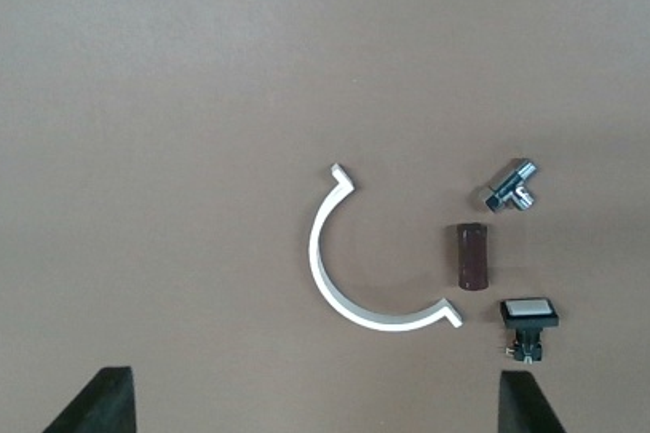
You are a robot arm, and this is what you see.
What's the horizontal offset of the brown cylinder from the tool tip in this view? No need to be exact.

12 centimeters right.

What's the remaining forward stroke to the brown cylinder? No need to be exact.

About 42 centimeters.

